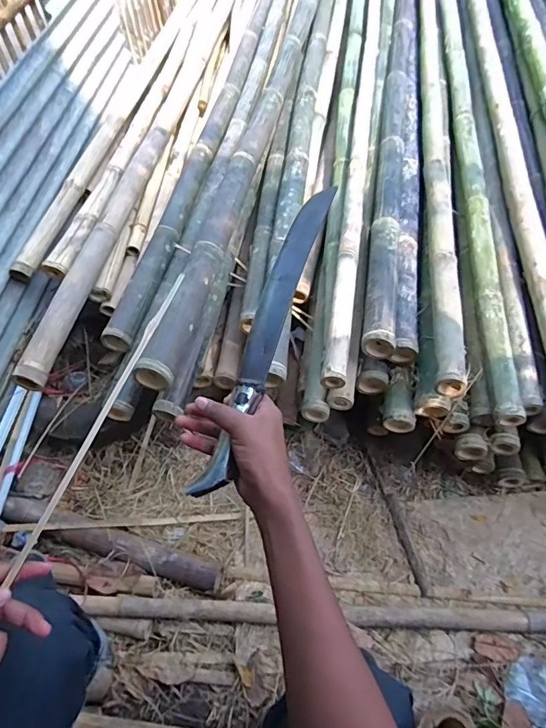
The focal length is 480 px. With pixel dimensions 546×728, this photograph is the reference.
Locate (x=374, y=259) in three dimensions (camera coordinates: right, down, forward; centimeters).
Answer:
(28.2, -28.9, 133.1)

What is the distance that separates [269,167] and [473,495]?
4.325 feet

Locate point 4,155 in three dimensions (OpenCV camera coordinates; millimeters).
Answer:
(-926, -721, 1657)

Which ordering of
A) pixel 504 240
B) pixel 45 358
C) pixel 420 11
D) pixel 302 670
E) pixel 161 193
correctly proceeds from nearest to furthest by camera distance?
pixel 302 670 < pixel 45 358 < pixel 504 240 < pixel 161 193 < pixel 420 11

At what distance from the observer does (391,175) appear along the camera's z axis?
1.546 meters

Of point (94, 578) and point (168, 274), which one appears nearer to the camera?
point (94, 578)

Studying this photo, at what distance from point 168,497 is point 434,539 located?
809 mm

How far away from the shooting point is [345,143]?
174.4 centimetres

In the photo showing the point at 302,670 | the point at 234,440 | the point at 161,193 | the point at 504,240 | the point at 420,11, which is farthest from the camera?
the point at 420,11

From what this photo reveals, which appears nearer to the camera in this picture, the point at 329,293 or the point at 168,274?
the point at 329,293

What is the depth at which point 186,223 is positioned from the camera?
1657 mm

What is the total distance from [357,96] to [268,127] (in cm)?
48.0

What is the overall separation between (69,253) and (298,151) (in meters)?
0.849

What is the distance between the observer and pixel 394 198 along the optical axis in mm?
1481

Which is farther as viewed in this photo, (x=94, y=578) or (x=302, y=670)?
(x=94, y=578)

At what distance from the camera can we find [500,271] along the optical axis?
1.436 m

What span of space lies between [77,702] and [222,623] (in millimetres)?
907

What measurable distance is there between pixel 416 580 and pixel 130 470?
0.926 meters

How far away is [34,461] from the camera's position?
5.280 ft

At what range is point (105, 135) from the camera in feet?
6.799

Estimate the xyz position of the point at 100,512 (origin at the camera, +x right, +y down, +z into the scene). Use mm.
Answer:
(-530, 456, 1473)

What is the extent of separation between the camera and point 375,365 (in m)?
1.287

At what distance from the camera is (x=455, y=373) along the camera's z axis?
1100mm
